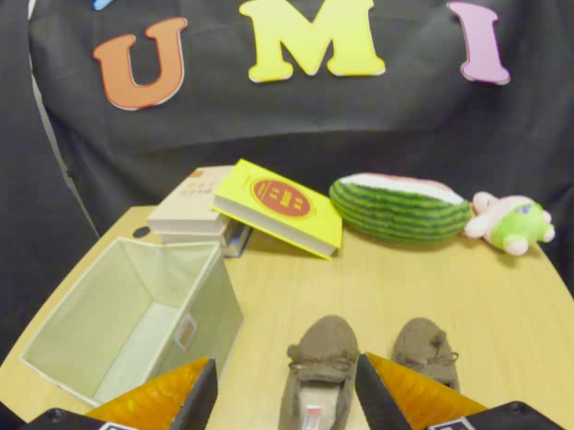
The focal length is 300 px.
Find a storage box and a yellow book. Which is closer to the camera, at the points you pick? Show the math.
Storage box: at (144, 316), depth ≈ 46.9 cm
Yellow book: at (262, 199), depth ≈ 57.0 cm
Comparison: 46.9 < 57.0
Answer: storage box
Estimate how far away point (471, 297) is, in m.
0.432
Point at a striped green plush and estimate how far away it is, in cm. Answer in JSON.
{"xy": [402, 215], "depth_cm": 51.8}
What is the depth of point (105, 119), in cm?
74.3
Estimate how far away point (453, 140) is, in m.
0.664
